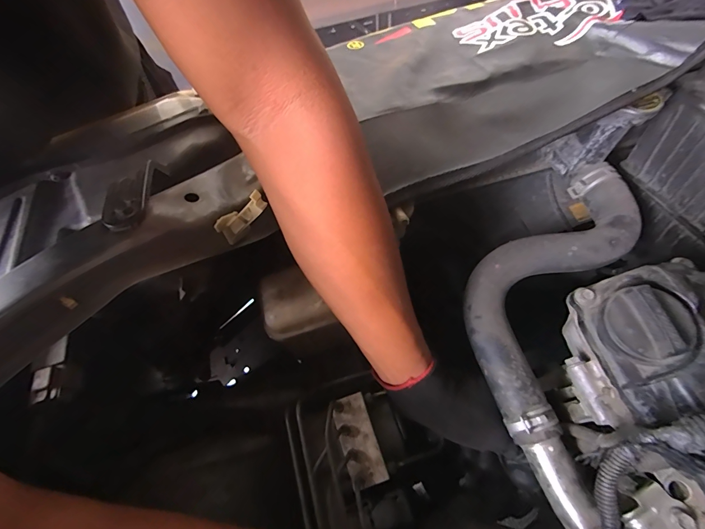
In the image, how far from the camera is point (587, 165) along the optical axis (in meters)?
0.384

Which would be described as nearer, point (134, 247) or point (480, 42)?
point (134, 247)

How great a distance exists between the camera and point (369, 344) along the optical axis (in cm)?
28.3

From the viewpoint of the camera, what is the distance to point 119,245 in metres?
0.229

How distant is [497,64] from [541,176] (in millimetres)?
154

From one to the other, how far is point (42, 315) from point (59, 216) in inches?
4.40

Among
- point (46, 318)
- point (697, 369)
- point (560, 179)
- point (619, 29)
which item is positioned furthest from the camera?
point (560, 179)

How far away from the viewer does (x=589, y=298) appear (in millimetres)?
291

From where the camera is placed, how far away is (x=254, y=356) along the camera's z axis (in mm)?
917

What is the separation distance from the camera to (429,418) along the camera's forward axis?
32.5cm

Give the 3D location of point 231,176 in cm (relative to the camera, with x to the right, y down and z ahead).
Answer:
(-11.0, -8.0, 31.3)

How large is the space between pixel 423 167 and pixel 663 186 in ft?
0.904

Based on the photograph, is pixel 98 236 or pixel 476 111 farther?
pixel 476 111

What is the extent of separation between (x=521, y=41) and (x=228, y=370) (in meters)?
0.871

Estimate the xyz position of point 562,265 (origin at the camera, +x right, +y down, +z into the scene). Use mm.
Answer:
(210, 1, 345)

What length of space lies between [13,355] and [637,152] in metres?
0.574

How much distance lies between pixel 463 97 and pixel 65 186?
1.205 feet

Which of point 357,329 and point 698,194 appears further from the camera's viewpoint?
point 698,194

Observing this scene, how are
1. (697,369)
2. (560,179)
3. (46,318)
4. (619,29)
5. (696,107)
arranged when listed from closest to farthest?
1. (46,318)
2. (697,369)
3. (696,107)
4. (619,29)
5. (560,179)

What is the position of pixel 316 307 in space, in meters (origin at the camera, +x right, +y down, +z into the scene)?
(-0.037, 0.044, 0.355)

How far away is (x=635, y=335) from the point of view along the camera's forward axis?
0.784 feet

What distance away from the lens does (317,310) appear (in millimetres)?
357

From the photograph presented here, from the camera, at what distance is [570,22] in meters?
0.391
